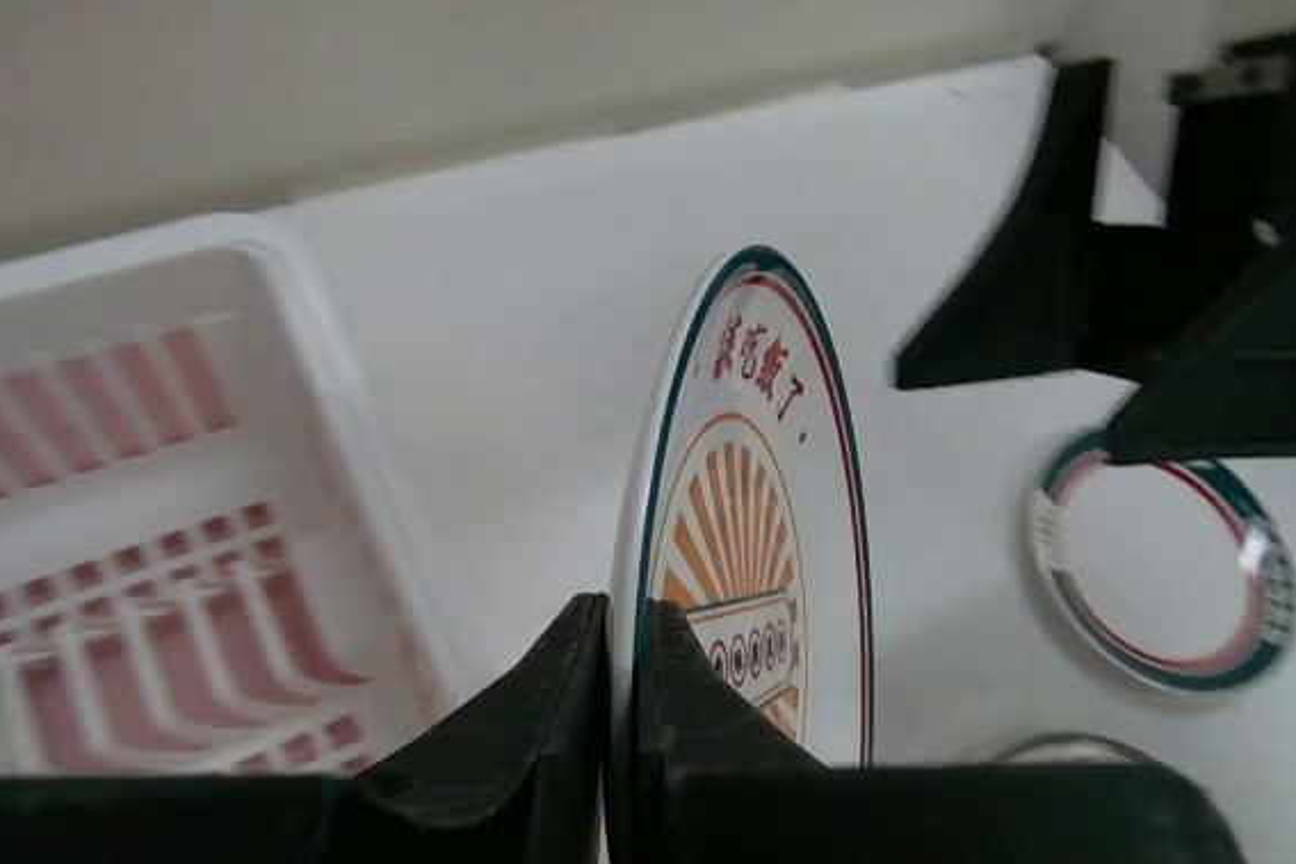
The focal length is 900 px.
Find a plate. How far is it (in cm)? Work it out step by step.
Pixel: (1164, 561)
Endpoints: (1056, 453), (1272, 669)
Apparent span = sqrt((1272 - 1056)^2 + (669 - 453)^2) = 305 px
True span: about 17.6 cm
Depth = focal length * true span / apparent span = 900 * 17.6 / 305 = 51.9 cm
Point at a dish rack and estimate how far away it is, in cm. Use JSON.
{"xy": [172, 527], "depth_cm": 43.0}
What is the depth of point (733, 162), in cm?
62.6
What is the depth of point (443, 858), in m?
0.046
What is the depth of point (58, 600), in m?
0.405
